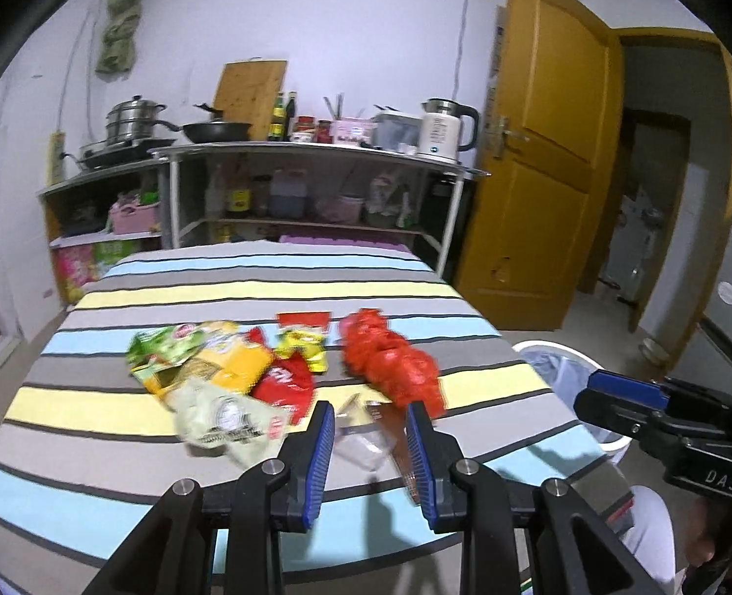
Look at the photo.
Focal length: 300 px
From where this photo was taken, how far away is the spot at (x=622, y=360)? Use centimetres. 138.8 cm or so.
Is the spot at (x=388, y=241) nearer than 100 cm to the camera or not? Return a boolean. false
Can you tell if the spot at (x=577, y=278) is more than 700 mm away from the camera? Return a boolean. true
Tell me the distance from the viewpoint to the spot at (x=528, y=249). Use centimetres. Looks like 125.4 cm.
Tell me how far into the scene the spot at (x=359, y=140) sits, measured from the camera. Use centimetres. Roughly 103.4 cm.
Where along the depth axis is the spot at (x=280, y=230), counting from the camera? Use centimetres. 130.7 cm.
